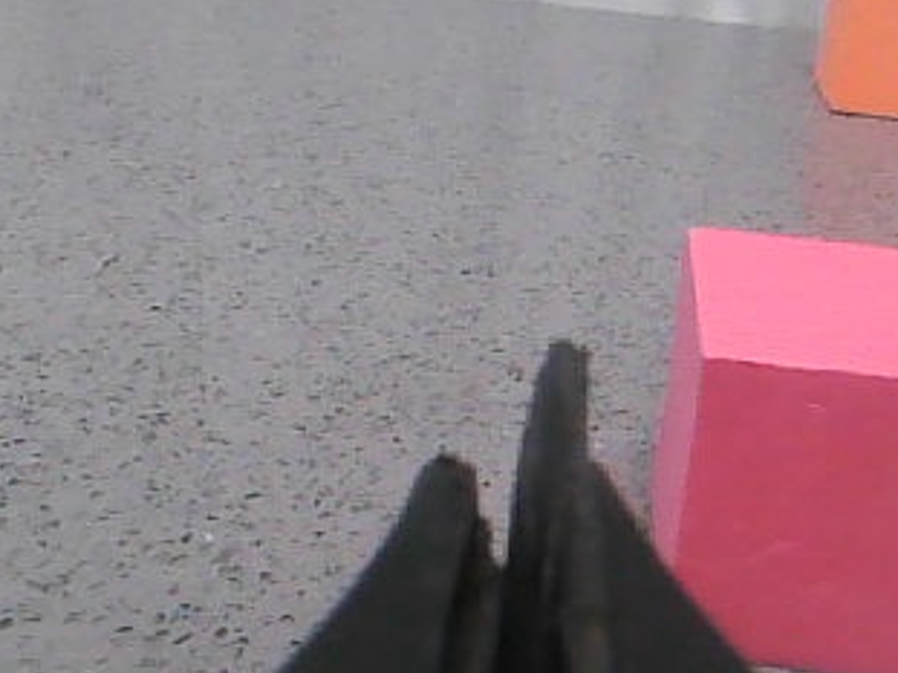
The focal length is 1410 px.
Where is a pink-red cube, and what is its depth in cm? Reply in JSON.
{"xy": [850, 449], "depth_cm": 24.0}
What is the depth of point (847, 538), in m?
0.25
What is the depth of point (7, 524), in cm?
27.6
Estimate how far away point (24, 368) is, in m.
0.33
